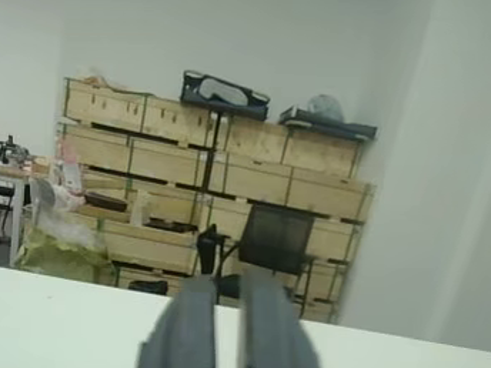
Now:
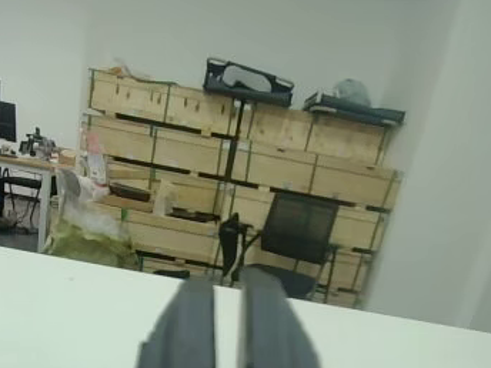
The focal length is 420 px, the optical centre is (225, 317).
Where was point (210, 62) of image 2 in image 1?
[187, 74]
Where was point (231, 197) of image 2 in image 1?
[209, 208]
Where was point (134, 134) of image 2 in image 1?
[110, 144]
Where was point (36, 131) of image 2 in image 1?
[9, 139]
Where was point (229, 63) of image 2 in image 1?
[205, 76]
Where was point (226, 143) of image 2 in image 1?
[203, 154]
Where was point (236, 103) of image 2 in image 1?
[212, 115]
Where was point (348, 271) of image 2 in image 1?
[324, 282]
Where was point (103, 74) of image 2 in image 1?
[79, 84]
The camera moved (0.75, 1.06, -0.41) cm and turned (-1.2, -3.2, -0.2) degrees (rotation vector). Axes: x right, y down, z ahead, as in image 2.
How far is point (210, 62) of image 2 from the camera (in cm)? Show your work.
In image 1: (187, 74)
Lens distortion: small
Corrected for the turn = (187, 74) rotated by (1.2, 3.2, 0.2) degrees = (211, 63)
Disparity in x = 211 - 210 = 1 px, too small to triangulate
Estimated depth ≈ 280.4 cm
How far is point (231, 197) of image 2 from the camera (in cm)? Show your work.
In image 1: (209, 208)
Lens distortion: small
Corrected for the turn = (209, 208) rotated by (1.2, 3.2, 0.2) degrees = (233, 199)
Disparity in x = 233 - 231 = 2 px, too small to triangulate
Estimated depth ≈ 305.4 cm
